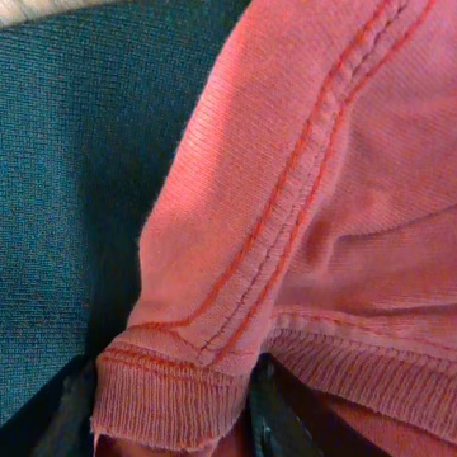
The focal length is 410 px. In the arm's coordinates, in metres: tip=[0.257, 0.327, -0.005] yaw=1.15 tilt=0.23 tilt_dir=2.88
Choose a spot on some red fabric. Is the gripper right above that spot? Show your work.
Red fabric: at (357, 241)
Spot straight below the gripper: (169, 374)
Offset right in the image ≈ 0.038 m
Offset up in the image ≈ 0.033 m
Image right, in the arm's axes = (cos(yaw), sin(yaw)) = (cos(1.15), sin(1.15)) = (0.408, 0.913)
Image up, in the arm's axes = (-sin(yaw), cos(yaw)) = (-0.913, 0.408)
Move = offset right × image right + offset up × image up = 0.038 × (0.408, 0.913) + 0.033 × (-0.913, 0.408) = (-0.015, 0.048) m
Target = tip + move = (0.257, 0.327) + (-0.015, 0.048) = (0.242, 0.375) m
Length of the move = √((-0.015)² + 0.048²) = 0.050 m
Lined up (within 0.02 m)? 0.050 ≥ 0.02, so no
